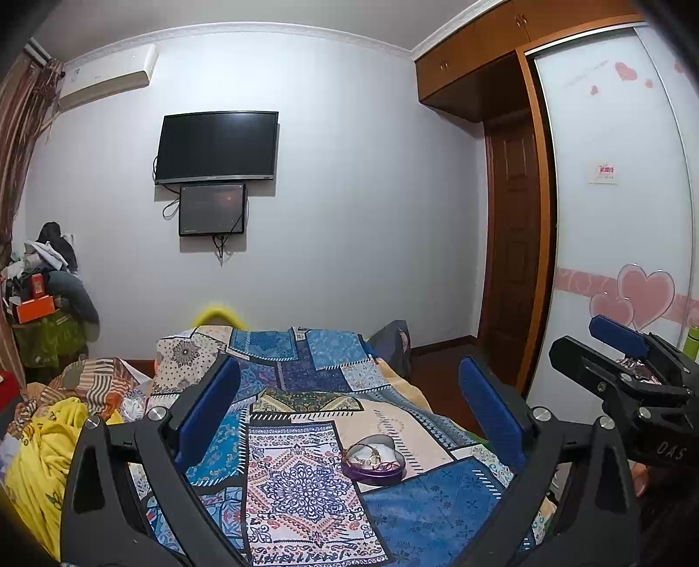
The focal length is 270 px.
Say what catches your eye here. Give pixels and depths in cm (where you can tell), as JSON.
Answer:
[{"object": "bed", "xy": [433, 516]}, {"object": "box", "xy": [374, 459], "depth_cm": 37.1}]

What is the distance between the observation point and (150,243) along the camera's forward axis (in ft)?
4.169

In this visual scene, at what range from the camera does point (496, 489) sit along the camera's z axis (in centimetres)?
27.5

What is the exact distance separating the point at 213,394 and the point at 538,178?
2.145 meters

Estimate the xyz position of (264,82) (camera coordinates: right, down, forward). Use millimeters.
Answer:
(-554, -1301, 1319)

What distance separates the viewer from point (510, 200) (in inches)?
70.25

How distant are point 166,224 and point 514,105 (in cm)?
253.7

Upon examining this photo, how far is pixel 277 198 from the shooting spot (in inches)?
59.63

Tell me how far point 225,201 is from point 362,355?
1100 millimetres

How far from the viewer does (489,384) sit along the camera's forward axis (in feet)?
0.305

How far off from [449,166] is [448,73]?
77.3cm

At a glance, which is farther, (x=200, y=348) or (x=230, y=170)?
(x=230, y=170)

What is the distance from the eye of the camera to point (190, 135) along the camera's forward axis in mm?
1177

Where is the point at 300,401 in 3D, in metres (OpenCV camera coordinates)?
(-0.108, 0.260, 0.548)

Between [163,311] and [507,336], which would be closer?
[163,311]

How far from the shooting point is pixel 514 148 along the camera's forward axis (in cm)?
164.1

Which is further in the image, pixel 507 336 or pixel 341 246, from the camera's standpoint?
pixel 507 336

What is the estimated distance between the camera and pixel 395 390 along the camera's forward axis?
2.515ft
